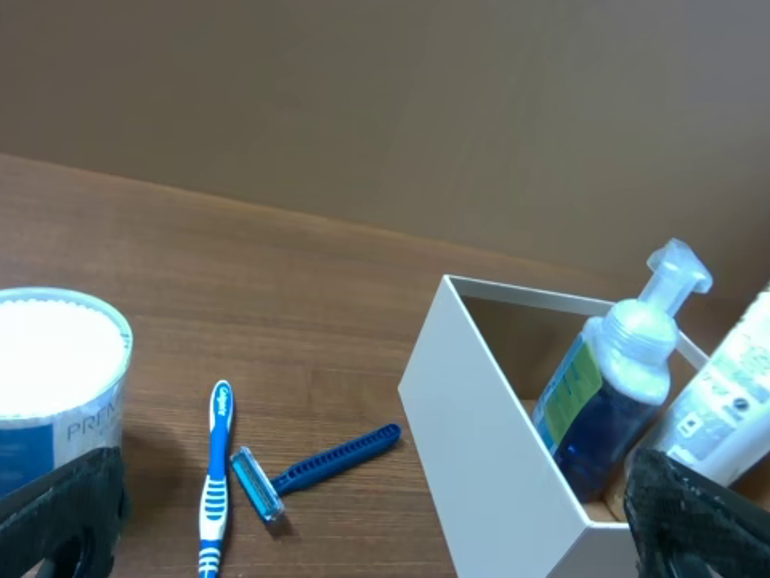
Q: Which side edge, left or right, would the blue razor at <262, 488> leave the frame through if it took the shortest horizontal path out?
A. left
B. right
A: A
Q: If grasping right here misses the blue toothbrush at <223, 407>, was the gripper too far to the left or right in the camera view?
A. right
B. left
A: A
